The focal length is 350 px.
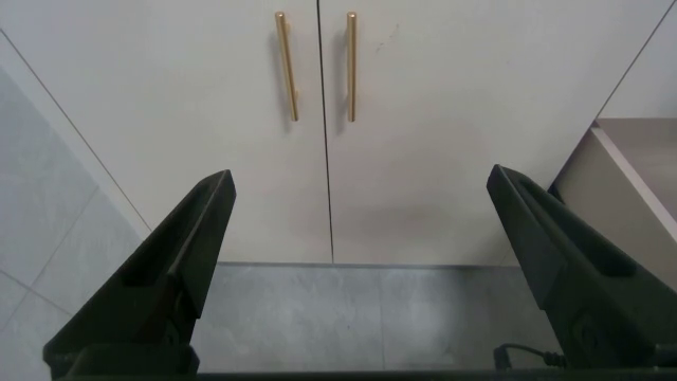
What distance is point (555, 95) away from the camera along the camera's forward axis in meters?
0.484

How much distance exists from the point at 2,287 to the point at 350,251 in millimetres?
588

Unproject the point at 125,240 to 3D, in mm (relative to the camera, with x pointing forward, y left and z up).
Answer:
(719, 447, -100)

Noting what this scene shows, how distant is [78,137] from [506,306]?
0.953 m

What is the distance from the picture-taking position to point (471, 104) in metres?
0.494

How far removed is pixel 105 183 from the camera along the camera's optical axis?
639mm

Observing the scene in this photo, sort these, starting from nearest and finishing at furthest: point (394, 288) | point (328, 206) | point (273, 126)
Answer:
point (273, 126) → point (328, 206) → point (394, 288)

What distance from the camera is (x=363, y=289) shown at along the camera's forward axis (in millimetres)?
857

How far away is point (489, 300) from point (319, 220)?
0.479 m

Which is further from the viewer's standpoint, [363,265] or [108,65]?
[363,265]

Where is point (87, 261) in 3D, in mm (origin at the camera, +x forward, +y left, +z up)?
(605, 445, -122)

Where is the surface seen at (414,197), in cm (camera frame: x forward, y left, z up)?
(64.3, -14.3, -0.7)

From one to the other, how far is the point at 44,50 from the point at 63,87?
0.179 feet

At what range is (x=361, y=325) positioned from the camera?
0.802 metres

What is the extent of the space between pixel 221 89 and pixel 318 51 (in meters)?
0.149

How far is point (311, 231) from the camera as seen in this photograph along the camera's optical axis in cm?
72.8

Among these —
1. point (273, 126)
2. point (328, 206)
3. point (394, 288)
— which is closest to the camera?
point (273, 126)

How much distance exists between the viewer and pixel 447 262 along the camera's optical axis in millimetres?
817

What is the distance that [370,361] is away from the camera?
759 millimetres

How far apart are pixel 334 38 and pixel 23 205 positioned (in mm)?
493

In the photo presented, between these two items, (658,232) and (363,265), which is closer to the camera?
(658,232)

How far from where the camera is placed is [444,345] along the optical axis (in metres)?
0.777

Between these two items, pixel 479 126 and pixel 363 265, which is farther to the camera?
pixel 363 265
